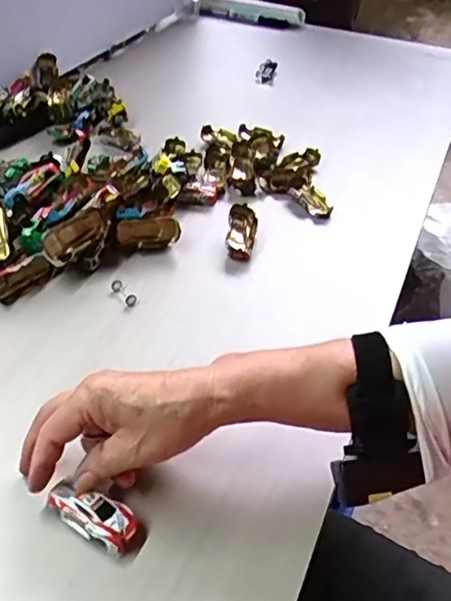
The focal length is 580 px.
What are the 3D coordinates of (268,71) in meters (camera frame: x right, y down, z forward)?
(0.071, -0.381, 0.972)

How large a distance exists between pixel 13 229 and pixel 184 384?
299mm

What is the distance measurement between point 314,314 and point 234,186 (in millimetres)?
193

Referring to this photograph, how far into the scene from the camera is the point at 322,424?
1.226 ft

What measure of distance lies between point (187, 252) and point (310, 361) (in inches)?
10.90

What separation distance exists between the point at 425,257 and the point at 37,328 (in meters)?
1.129

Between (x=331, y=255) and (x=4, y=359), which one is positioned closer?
(x=4, y=359)

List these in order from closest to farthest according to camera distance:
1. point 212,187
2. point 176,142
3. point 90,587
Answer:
point 90,587 → point 212,187 → point 176,142

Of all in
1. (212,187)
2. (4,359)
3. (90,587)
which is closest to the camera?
(90,587)

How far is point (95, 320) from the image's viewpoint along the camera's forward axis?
53.0 centimetres

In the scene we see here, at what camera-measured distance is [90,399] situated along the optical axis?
35.4 cm

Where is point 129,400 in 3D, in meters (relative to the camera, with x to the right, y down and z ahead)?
(-0.058, 0.061, 0.351)

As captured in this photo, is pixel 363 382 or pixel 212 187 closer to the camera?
pixel 363 382

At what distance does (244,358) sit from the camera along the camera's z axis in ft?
1.223

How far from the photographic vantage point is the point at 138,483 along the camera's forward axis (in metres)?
0.403

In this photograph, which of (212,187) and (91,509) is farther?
(212,187)

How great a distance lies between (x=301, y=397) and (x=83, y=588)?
0.176 m

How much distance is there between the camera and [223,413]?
1.166 ft

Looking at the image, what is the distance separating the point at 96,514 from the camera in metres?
0.369

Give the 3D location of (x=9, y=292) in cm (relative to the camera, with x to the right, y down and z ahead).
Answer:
(-20.1, -0.7, 53.9)

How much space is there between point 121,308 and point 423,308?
3.820 feet

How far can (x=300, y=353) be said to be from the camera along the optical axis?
1.195 feet

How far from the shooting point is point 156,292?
0.556m
